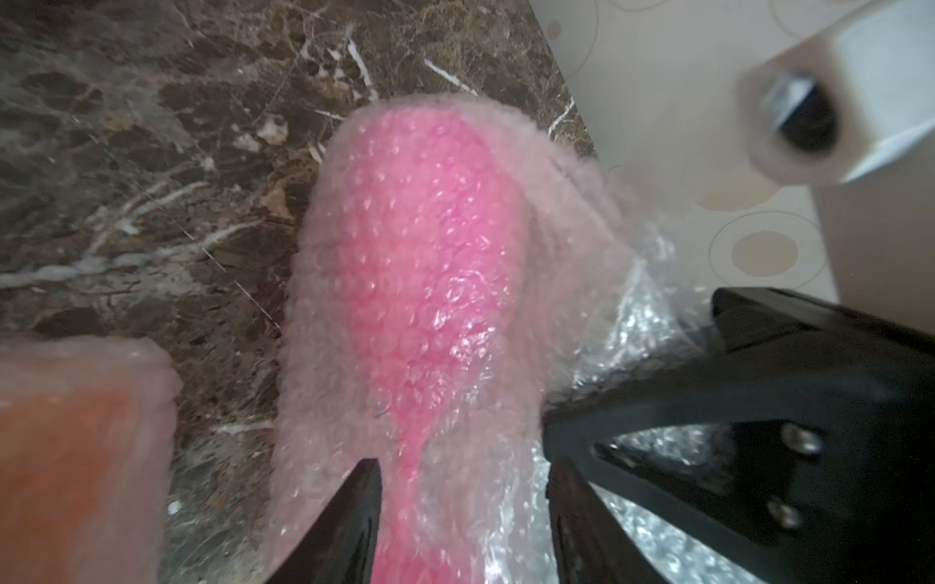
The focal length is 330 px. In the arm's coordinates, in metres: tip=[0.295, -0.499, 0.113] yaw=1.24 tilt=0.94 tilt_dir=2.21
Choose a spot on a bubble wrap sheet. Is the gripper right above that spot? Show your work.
Bubble wrap sheet: at (439, 274)
Where the gripper would land: (351, 437)
Offset right in the picture ≈ -0.006 m, ignoring height (the point only appears right of the landing spot because of the viewpoint)
Offset up in the picture ≈ 0.057 m
Picture right, in the arm's axes = (cos(yaw), sin(yaw)) = (cos(1.24), sin(1.24)) = (0.325, 0.946)
Picture up, in the arm's axes = (-sin(yaw), cos(yaw)) = (-0.946, 0.325)
Move = offset right · picture right + offset up · picture up = -0.006 · (0.325, 0.946) + 0.057 · (-0.946, 0.325) = (-0.056, 0.013) m
Goal = tip + move = (0.295, -0.499) + (-0.056, 0.013) = (0.239, -0.486) m
Length of the move = √((-0.056)² + 0.013²) = 0.057 m
Lined up (within 0.02 m)? 0.057 ≥ 0.02, so no
